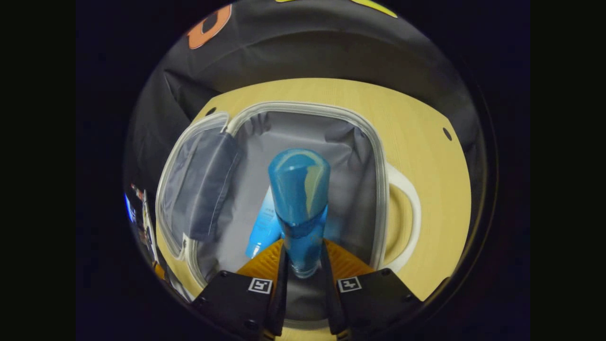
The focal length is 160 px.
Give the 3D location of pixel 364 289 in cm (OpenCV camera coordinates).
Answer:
(3.4, 6.2, 5.9)

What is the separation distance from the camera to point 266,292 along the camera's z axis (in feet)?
0.20

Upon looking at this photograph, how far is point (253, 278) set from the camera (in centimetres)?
7.2

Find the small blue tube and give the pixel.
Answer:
(263, 227)

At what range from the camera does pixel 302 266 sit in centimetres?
11.8

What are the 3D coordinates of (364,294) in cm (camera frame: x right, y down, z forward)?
(3.2, 6.4, 5.4)

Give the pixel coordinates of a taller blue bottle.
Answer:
(301,203)

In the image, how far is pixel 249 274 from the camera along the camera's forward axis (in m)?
0.08

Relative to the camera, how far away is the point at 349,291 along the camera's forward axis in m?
0.06

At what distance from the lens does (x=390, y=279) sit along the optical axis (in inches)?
2.42

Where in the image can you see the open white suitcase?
[378,156]

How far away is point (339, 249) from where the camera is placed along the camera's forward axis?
0.12 m

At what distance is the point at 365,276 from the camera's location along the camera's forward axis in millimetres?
70
